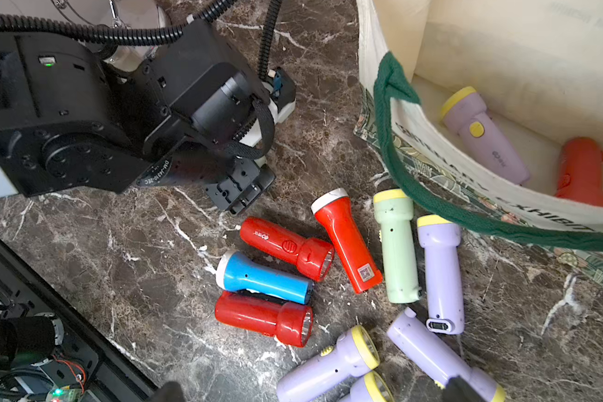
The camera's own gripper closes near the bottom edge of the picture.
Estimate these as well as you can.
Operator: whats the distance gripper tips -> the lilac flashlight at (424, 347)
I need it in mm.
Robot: 271 mm
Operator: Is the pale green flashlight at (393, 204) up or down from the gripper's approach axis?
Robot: down
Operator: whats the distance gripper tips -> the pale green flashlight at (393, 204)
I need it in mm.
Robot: 281 mm
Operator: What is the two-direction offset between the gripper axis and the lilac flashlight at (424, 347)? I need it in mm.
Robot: right: 115 mm, down: 171 mm
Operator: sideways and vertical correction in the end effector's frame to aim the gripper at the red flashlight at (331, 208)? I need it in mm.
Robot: right: 19 mm, down: 66 mm
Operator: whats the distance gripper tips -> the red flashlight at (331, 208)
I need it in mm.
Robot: 282 mm
